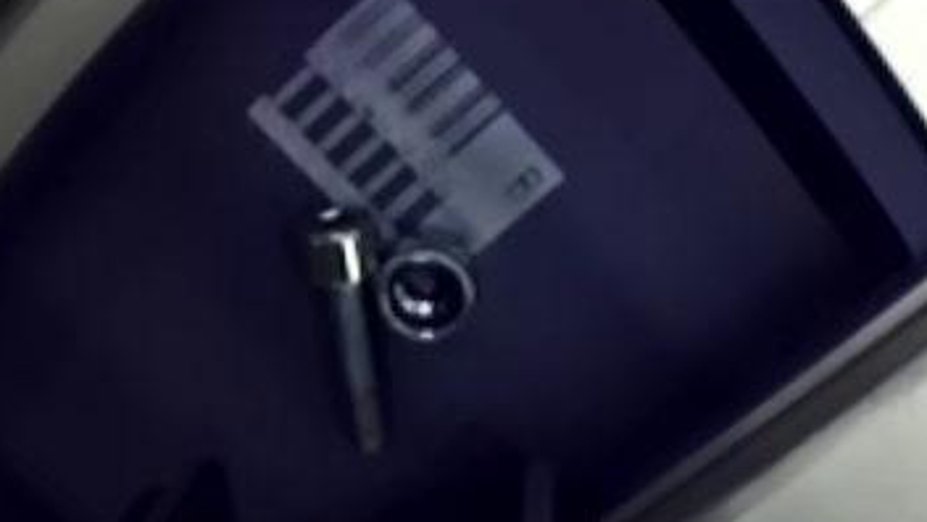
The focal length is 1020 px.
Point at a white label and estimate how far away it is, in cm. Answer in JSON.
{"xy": [385, 119], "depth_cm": 17.9}
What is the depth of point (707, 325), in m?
0.201
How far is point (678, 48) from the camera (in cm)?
17.6
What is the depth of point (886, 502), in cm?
22.0
